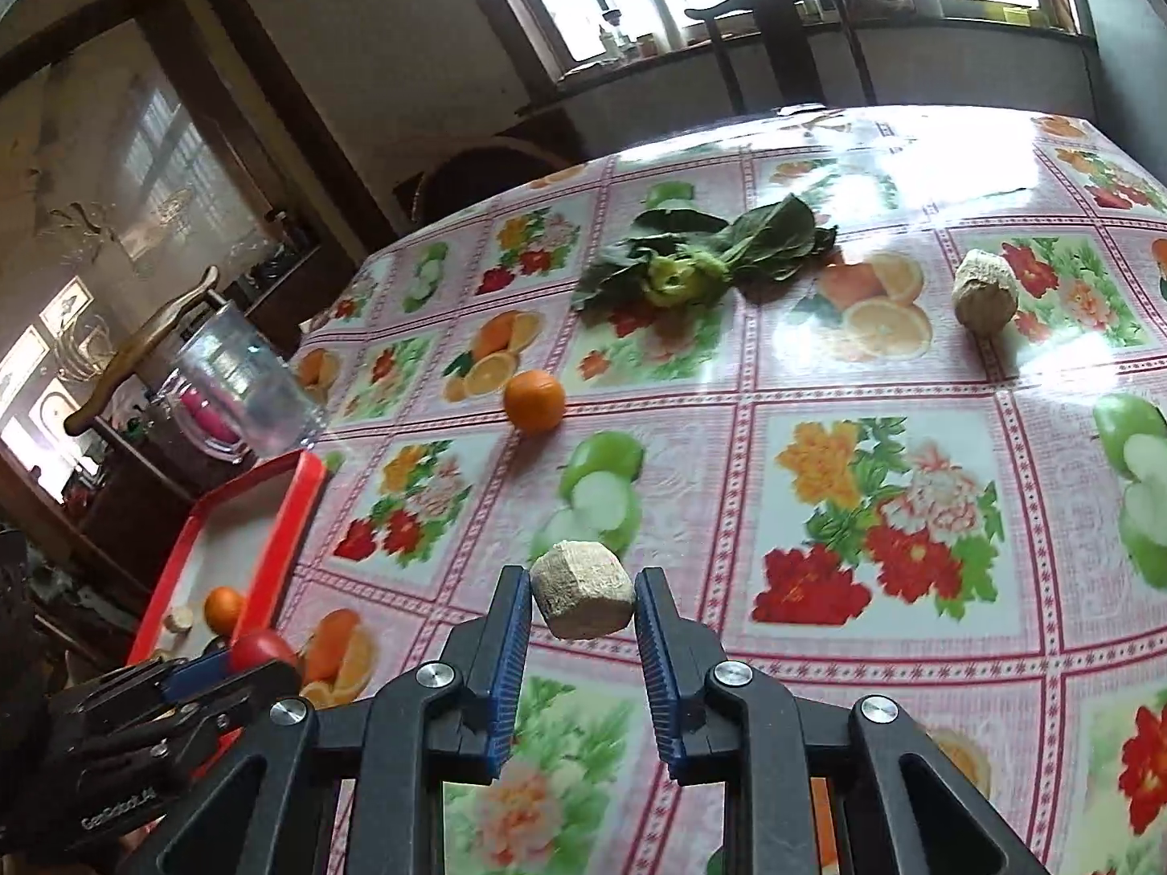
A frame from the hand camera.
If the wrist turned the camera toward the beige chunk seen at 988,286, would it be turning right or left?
Right.

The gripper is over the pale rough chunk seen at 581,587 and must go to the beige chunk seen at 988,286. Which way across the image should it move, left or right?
Right.

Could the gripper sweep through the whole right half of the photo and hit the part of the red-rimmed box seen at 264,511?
No.

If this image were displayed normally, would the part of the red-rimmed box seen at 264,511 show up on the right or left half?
Left.

